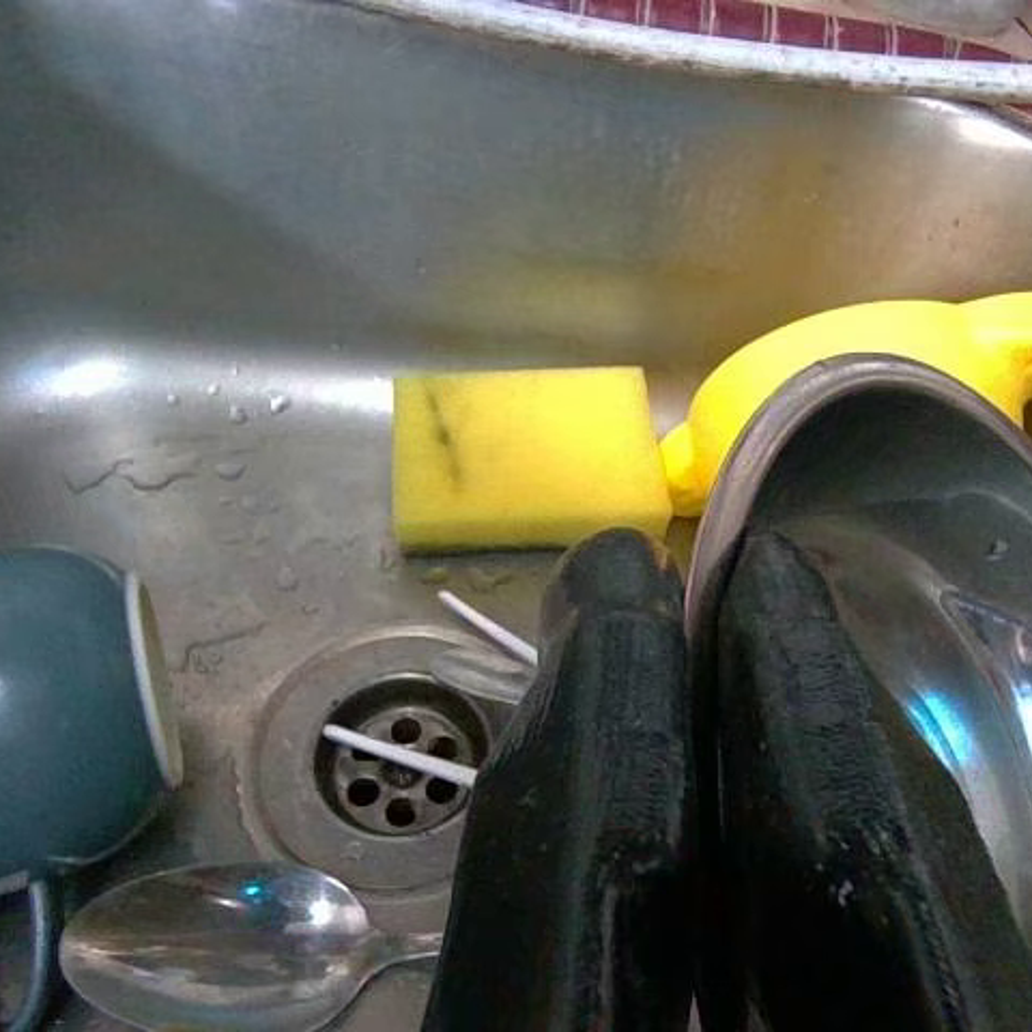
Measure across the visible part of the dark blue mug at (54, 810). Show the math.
True span ≈ 8.9 cm
Edge pixels: (54, 549), (54, 962)
Span in the image = 962 − 549 = 413 px
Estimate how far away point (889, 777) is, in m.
0.061
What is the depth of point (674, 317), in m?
0.294
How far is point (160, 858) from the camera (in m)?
0.218
